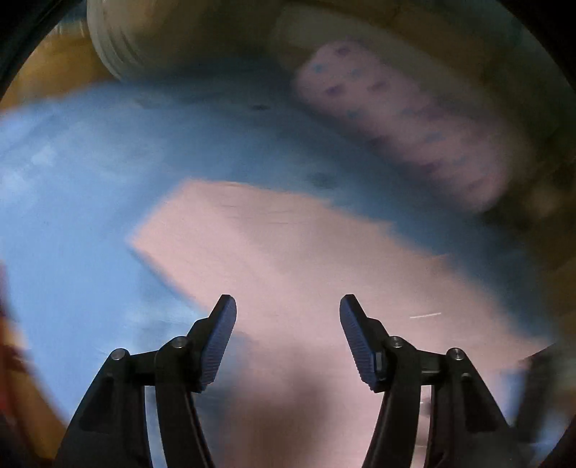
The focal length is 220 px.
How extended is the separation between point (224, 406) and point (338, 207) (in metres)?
0.29

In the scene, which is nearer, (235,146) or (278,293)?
(278,293)

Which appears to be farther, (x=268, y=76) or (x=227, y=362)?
(x=268, y=76)

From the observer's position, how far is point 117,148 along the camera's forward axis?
0.27 m

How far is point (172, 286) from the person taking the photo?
6.67 inches

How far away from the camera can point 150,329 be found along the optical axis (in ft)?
0.45

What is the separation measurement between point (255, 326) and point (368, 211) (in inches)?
10.18

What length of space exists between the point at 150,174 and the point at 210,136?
5.76 inches

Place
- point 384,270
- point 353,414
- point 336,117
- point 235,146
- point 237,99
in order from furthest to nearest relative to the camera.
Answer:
1. point 336,117
2. point 237,99
3. point 235,146
4. point 384,270
5. point 353,414

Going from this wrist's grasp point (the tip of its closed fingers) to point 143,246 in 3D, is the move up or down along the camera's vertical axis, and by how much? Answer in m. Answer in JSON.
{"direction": "up", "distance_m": 0.030}

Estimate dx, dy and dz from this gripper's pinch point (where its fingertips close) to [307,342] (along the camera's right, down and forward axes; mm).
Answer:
(17, 52, 47)

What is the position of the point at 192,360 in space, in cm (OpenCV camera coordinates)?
(-3.5, 4.3, 6.7)

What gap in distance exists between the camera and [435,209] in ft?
1.47

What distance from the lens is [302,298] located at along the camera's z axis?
20.8 centimetres

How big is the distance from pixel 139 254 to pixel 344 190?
311 mm

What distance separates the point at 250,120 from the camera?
1.455 ft

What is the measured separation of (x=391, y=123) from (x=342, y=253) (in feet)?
1.92

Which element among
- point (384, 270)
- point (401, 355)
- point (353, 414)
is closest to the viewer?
point (401, 355)

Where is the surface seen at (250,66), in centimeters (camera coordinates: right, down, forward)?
(-20.4, -92.4, 89.6)

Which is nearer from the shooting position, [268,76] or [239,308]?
[239,308]

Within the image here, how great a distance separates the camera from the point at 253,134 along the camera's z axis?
0.40 m

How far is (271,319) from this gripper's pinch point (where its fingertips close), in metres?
0.06

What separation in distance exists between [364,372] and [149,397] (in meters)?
0.15

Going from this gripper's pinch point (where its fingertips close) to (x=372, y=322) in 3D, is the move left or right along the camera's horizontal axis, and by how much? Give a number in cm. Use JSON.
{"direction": "right", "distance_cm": 3.7}

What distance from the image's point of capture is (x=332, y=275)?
0.778ft

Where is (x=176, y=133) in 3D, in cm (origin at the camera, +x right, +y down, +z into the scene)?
(-20.4, -19.5, 33.3)

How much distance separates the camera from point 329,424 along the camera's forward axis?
133mm
